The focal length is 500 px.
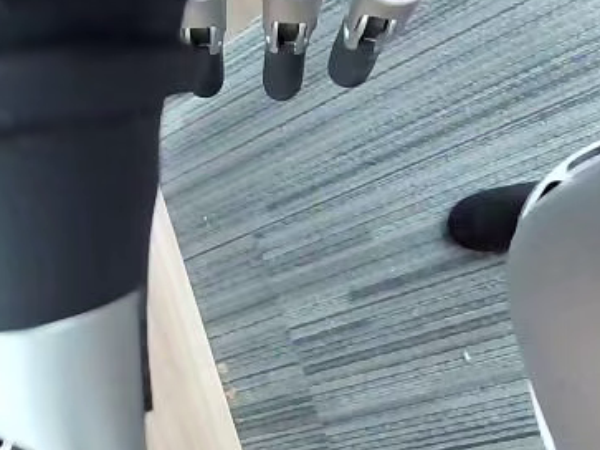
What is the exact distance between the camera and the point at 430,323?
61.2 cm

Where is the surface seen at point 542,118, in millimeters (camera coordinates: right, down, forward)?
(254, -115, 588)

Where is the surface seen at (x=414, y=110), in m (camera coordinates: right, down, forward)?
(0.132, -0.137, 0.624)

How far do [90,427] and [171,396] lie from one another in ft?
2.040

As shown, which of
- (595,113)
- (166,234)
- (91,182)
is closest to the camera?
(91,182)

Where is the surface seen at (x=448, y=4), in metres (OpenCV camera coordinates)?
(0.170, -0.259, 0.617)

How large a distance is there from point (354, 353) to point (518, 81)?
35.9 centimetres

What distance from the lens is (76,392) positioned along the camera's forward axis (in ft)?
0.208

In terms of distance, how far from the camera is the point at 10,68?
4.6 centimetres

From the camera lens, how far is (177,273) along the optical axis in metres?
0.690

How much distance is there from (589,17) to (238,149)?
16.32 inches

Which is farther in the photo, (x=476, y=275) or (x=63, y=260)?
(x=476, y=275)

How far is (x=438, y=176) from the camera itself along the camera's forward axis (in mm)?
614

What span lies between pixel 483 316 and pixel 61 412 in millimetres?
586

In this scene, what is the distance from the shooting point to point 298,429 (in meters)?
0.652

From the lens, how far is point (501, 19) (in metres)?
0.602

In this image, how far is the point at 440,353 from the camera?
1.996ft

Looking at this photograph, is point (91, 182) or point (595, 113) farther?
point (595, 113)

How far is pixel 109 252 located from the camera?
6.1 cm

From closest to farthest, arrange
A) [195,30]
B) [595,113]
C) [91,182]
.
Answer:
[91,182], [195,30], [595,113]

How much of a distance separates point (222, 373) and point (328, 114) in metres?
0.374

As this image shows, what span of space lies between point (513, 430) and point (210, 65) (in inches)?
22.31
